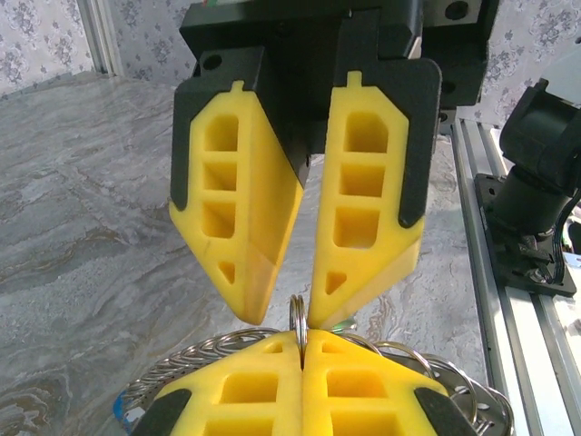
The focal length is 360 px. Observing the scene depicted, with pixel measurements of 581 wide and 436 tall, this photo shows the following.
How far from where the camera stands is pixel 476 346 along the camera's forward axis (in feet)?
0.917

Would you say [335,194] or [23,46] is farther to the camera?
[23,46]

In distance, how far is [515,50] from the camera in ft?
1.845

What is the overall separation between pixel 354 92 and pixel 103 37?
2.740 feet

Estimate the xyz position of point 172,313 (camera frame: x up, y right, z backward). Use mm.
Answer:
(-76, -98, -283)

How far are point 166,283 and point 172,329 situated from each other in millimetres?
47

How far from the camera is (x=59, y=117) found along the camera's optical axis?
20.94 inches

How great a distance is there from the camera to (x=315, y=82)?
11.7 centimetres

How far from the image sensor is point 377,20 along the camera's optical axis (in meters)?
0.089

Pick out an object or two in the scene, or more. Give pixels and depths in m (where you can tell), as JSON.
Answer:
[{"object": "keyring", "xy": [299, 314]}, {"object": "marble table", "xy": [92, 228], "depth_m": 0.351}]

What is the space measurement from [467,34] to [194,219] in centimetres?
9.6

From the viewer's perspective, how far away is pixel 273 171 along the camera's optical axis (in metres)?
0.113

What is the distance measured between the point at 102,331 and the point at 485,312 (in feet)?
1.029

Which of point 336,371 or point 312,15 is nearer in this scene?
point 336,371

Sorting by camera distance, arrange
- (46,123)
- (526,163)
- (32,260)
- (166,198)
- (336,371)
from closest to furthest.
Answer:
(336,371) → (32,260) → (526,163) → (166,198) → (46,123)

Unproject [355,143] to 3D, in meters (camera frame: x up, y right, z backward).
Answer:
(0.020, 0.016, -0.094)

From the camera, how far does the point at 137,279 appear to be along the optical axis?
30.6 centimetres

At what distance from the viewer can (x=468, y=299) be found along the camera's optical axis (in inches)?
12.48
